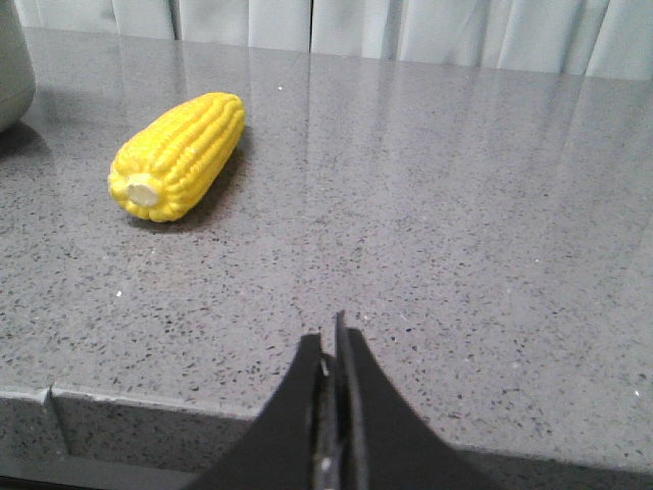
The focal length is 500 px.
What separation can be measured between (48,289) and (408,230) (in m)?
0.195

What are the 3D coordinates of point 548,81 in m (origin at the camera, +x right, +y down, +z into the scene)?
(0.293, -0.198, 0.660)

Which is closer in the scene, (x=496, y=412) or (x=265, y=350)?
(x=496, y=412)

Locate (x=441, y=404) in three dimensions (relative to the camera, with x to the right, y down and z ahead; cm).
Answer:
(4.5, 6.6, 19.4)

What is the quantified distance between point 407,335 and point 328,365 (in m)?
0.136

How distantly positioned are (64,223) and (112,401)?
140 millimetres

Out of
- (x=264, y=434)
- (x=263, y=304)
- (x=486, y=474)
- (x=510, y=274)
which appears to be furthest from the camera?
(x=510, y=274)

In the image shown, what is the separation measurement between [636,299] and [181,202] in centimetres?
24.4

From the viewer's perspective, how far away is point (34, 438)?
20.0 cm

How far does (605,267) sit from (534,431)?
0.137 metres

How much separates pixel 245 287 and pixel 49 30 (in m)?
0.685

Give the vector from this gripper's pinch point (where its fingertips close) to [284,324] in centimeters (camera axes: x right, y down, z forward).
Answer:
(-2.1, 0.9, 11.1)

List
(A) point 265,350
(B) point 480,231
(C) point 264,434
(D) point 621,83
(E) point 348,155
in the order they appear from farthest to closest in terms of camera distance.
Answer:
(D) point 621,83 → (E) point 348,155 → (B) point 480,231 → (A) point 265,350 → (C) point 264,434

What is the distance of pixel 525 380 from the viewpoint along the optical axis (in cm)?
20.7

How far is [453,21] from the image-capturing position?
2.249 ft

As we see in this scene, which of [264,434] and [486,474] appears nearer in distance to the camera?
[264,434]

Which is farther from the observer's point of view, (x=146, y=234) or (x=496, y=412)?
(x=146, y=234)

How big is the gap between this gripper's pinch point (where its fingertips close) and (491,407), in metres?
0.105

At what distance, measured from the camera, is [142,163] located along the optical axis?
26.9 cm

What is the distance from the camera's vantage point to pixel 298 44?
0.724 metres

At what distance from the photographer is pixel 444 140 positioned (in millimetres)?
444

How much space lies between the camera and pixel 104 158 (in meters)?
0.366

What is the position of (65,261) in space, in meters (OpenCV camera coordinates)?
(-0.131, 0.014, 0.257)

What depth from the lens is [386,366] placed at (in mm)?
209

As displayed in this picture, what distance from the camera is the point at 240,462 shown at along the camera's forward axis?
0.067 metres

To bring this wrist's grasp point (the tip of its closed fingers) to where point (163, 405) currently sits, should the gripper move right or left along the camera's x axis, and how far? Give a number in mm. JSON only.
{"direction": "left", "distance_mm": 62}

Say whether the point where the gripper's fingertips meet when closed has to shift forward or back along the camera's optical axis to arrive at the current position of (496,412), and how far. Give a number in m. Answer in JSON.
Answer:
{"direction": "forward", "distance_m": 0.076}
